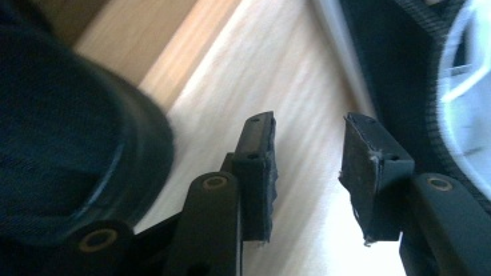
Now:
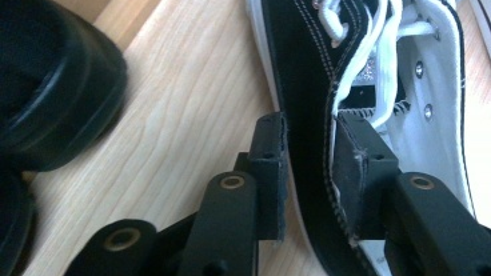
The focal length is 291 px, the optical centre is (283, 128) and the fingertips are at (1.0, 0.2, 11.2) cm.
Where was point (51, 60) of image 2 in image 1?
[106, 152]
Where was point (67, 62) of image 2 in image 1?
[122, 150]
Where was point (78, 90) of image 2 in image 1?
[131, 176]
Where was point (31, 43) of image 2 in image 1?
[90, 141]
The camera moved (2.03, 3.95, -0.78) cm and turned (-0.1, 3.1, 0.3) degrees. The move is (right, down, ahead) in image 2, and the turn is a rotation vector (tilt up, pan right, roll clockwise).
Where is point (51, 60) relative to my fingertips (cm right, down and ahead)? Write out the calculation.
Match in image 1: (106, 152)
Lens distortion: small
Corrected for the turn = (106, 152) rotated by (0.1, -3.1, -0.3) degrees = (84, 153)
Disparity in y = 153 - 60 = 93 px
Pixels from centre = 153 - 128 = 25 px
Depth = (focal length * move down - pixels from centre * move ahead) / disparity = (291 * 3.95 - 25 * (-0.78)) / 93 = (1149.45 - (-19.5)) / 93 = 1168.95 / 93 = 12.6 cm
Right of the camera ~ -10.2 cm
Down from the camera ~ -3.0 cm
Offset = (right, down, depth) - fingertips = (-10.2, -3.0, 12.6) - (1.0, 0.2, 11.2) = (-11.2, -3.2, 1.4) cm
Between the fingers? no
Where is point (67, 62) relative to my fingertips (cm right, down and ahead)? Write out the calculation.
Match in image 1: (122, 150)
Lens distortion: small
Corrected for the turn = (122, 150) rotated by (0.1, -3.1, -0.3) degrees = (101, 151)
Disparity in y = 151 - 62 = 89 px
Pixels from centre = 151 - 128 = 23 px
Depth = (focal length * move down - pixels from centre * move ahead) / disparity = (291 * 3.95 - 23 * (-0.78)) / 89 = (1149.45 - (-17.94)) / 89 = 1167.39 / 89 = 13.1 cm
Right of the camera = (x - centre x) * depth / focal length = (67 - 283) * 13.1 / 291 = -9.7 cm
Down from the camera = (y - centre y) * depth / focal length = (62 - 128) * 13.1 / 291 = -3.0 cm
Offset = (right, down, depth) - fingertips = (-9.7, -3.0, 13.1) - (1.0, 0.2, 11.2) = (-10.7, -3.2, 1.9) cm
Between the fingers? no
